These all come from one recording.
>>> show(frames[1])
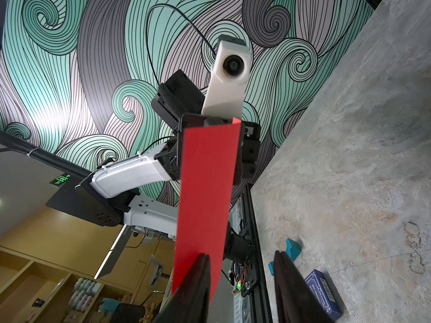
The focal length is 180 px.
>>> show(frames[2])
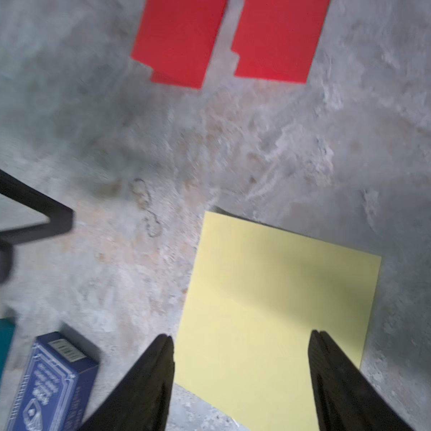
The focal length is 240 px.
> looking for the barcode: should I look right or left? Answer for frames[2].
left
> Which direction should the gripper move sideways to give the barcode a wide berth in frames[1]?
left
